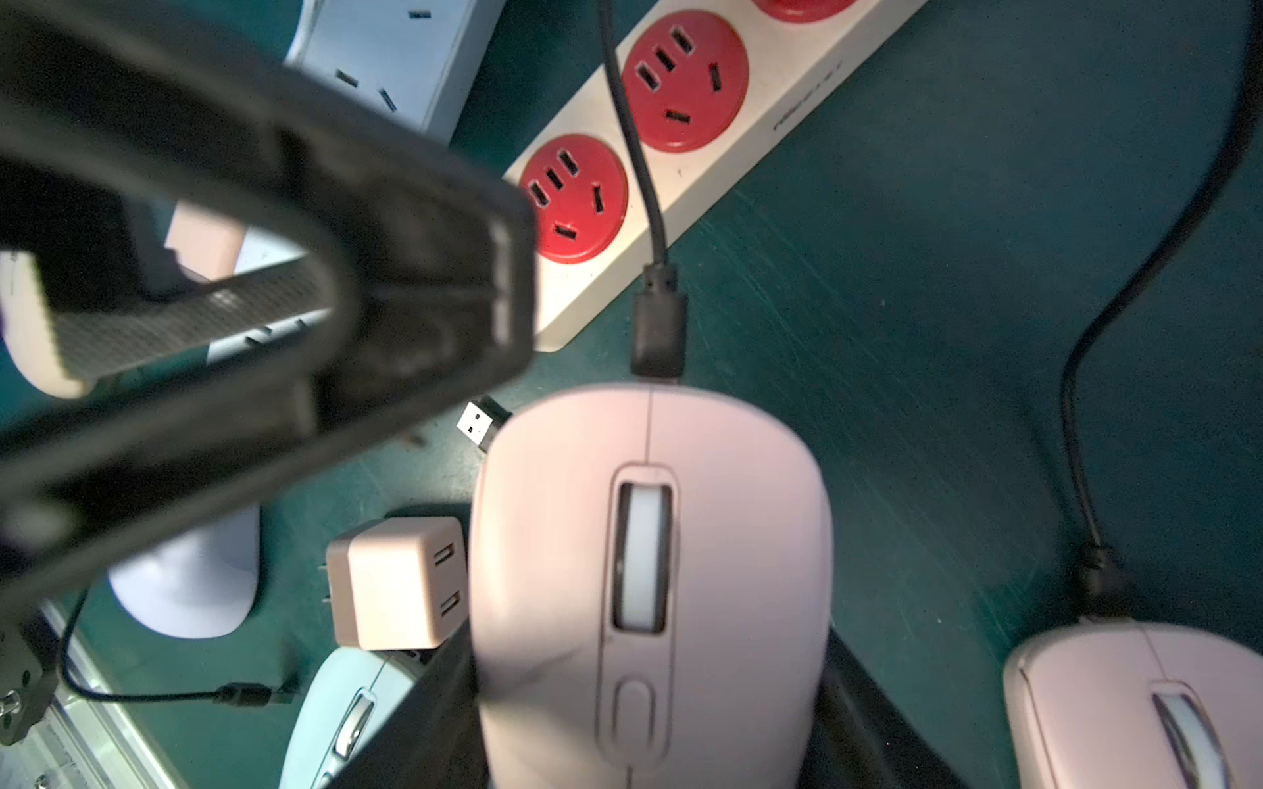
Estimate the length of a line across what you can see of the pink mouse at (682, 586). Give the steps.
Real size: about 5.6 cm
Edge pixels: (470, 586), (830, 586)
Size in the image = 830 - 470 = 360 px
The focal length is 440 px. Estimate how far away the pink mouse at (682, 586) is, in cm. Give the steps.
Distance = focal length * real size / size in the image = 440 * 5.6 / 360 = 6.8 cm
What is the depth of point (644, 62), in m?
0.127
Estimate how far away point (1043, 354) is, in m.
0.130
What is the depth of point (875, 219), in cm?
14.1
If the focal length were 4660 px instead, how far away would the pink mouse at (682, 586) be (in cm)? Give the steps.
Distance = focal length * real size / size in the image = 4660 * 5.6 / 360 = 72.5 cm
